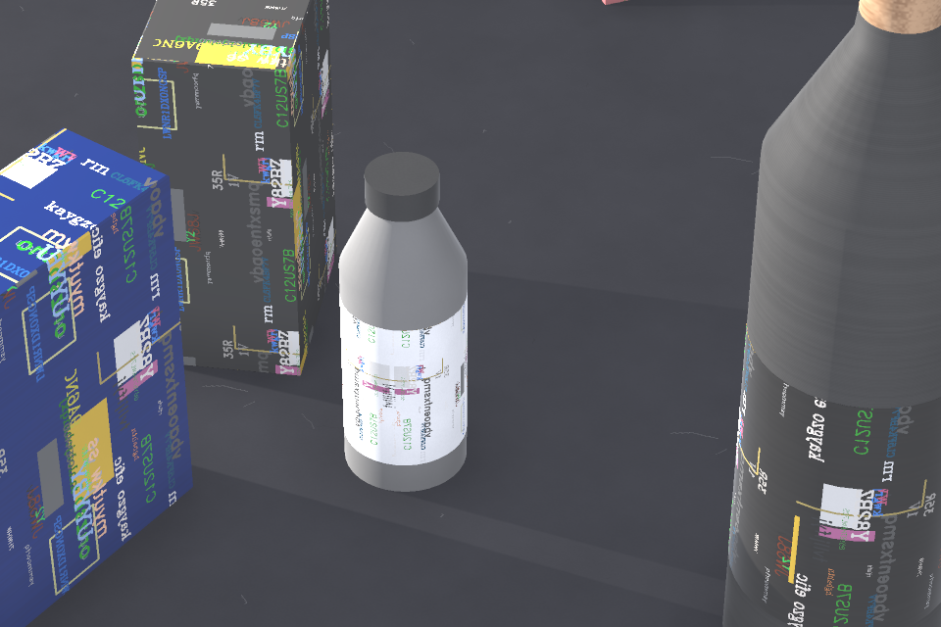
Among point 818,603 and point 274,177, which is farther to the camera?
point 274,177

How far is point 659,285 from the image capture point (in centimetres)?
133.7

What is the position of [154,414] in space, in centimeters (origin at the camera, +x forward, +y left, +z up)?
(118.0, 12.9, -4.1)

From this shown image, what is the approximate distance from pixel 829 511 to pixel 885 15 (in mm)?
200

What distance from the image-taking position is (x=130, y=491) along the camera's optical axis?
1188mm

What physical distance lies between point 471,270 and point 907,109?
402mm

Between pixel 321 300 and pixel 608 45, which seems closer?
pixel 321 300

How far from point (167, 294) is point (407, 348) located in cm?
10.0

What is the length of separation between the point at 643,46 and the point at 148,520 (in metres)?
0.43

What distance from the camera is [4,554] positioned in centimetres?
113.0

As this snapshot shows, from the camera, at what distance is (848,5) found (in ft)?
5.00

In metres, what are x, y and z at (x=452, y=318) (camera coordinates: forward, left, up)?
(1.179, 0.007, -0.002)

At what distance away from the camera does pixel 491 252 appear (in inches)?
53.40

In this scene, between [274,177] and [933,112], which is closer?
[933,112]

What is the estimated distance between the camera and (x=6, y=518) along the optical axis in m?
1.12

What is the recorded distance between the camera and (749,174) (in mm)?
1405

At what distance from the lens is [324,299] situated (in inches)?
52.29
